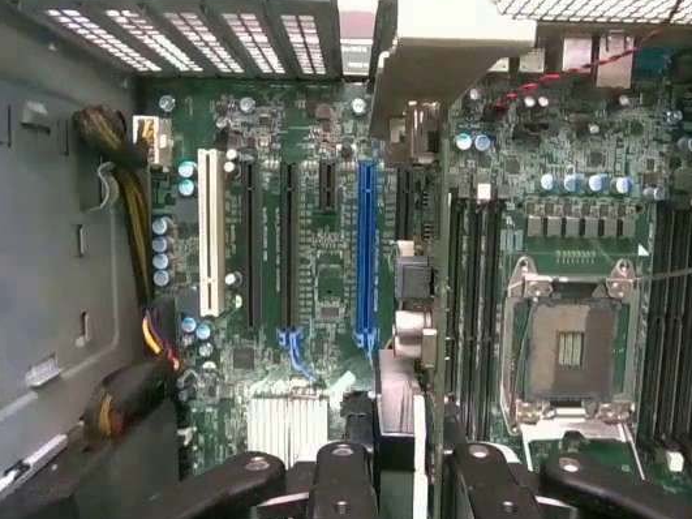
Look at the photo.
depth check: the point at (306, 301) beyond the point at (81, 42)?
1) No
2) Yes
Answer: 2
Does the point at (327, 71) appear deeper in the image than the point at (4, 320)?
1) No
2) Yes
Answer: 2
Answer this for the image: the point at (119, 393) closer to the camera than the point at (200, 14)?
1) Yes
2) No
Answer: 2
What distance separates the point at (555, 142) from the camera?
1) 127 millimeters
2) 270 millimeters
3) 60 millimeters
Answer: 2
